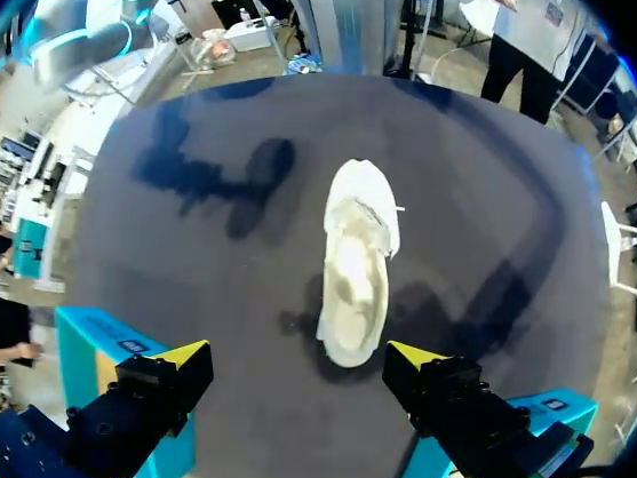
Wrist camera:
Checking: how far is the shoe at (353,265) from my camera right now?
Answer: 26.6 cm.
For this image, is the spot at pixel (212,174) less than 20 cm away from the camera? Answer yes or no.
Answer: No.
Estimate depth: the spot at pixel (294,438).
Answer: 30.5 cm.
